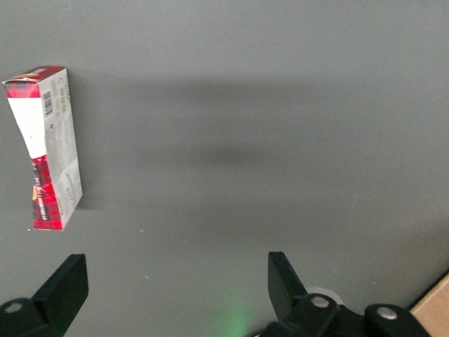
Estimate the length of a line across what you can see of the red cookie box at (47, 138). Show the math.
True span ≈ 21.8 cm
Edge pixels: (33, 69), (66, 223)
Span in the image = √((66 - 33)² + (223 - 69)²) = 157 px
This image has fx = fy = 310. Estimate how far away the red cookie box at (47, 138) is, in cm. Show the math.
Distance from the camera = focal length · true span / span in the image = 310 · 21.8 / 157 = 43.0 cm
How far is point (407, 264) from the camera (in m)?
0.616
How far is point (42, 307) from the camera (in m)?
0.111
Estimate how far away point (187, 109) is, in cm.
47.5
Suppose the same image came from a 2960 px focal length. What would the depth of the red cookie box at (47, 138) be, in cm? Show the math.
Distance from the camera = focal length · true span / span in the image = 2960 · 21.8 / 157 = 411.0 cm
